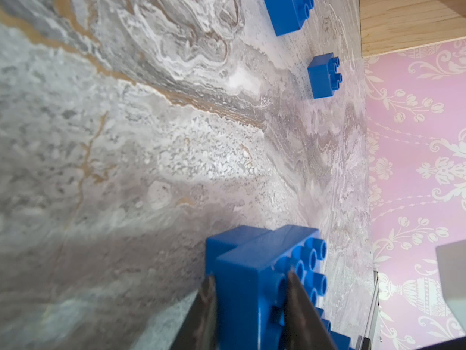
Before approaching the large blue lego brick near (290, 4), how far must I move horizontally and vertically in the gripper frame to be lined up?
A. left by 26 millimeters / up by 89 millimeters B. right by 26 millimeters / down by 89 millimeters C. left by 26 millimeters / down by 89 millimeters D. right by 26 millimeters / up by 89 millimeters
D. right by 26 millimeters / up by 89 millimeters
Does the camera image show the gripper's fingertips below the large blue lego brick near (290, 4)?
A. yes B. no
A. yes
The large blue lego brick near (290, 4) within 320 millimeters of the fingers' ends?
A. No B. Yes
B. Yes
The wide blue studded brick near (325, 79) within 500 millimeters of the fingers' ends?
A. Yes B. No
A. Yes
